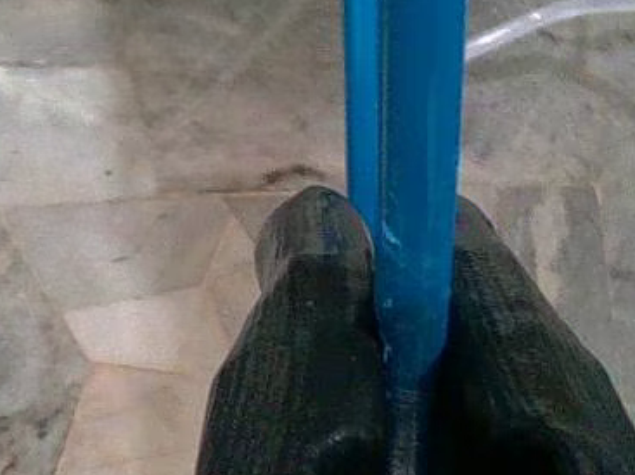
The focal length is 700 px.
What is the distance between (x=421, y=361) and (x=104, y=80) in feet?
2.451

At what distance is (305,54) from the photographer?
828mm

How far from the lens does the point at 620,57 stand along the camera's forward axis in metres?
0.997

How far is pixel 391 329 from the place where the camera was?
68 millimetres

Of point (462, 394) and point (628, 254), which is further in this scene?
point (628, 254)

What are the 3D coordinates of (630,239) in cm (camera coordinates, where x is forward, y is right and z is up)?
(110.3, 48.9, -0.2)

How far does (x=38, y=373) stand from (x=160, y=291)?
0.163 meters

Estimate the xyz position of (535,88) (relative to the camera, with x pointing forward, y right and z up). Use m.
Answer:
(0.956, 0.298, 0.204)

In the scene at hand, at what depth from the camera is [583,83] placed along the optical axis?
98.4cm

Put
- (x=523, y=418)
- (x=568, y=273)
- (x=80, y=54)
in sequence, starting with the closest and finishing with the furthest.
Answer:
(x=523, y=418), (x=80, y=54), (x=568, y=273)

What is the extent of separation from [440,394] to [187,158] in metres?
0.764

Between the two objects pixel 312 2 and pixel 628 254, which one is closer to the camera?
pixel 312 2

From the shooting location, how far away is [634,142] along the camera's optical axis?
3.445ft

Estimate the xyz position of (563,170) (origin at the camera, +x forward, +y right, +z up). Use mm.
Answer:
(1013, 353, 98)

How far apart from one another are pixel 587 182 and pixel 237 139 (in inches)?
21.12

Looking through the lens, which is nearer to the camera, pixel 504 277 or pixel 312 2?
pixel 504 277

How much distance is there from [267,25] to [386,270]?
780 mm

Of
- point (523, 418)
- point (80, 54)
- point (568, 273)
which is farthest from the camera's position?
point (568, 273)

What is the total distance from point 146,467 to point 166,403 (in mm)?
88

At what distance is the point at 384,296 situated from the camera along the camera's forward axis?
0.220 feet

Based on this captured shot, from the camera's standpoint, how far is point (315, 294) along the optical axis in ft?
0.227

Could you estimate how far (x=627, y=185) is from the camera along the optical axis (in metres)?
1.069

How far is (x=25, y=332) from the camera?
2.600 feet
